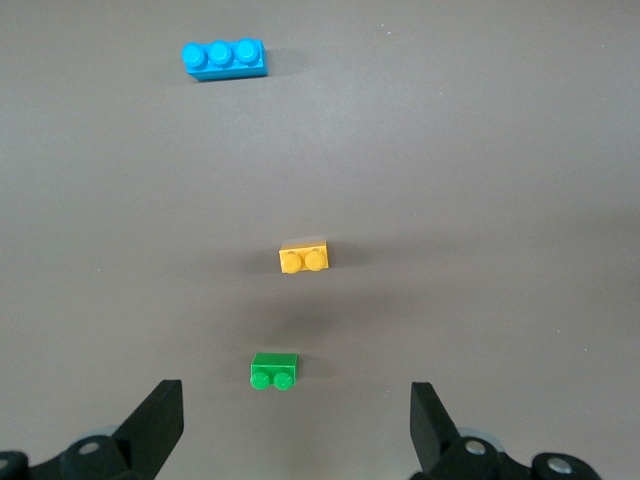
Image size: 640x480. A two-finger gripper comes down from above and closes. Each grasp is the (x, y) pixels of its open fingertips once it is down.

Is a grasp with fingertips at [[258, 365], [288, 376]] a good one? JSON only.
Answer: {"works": false, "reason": "too_narrow"}

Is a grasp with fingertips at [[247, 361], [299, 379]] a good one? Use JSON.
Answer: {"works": true}

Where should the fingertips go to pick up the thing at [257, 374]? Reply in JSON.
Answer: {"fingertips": [[268, 344], [281, 393]]}

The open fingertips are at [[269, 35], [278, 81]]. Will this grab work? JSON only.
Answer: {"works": false, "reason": "slips"}

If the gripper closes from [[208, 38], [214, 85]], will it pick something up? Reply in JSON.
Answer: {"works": true}

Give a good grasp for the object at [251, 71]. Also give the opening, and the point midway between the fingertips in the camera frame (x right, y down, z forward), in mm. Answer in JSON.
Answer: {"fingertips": [[225, 37], [229, 82]], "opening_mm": 53, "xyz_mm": [-118, -228, 478]}

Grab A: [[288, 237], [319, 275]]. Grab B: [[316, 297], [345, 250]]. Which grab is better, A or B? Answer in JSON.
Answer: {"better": "A", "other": "slips"}

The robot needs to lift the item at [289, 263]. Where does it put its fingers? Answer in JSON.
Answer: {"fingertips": [[302, 239], [306, 273]]}

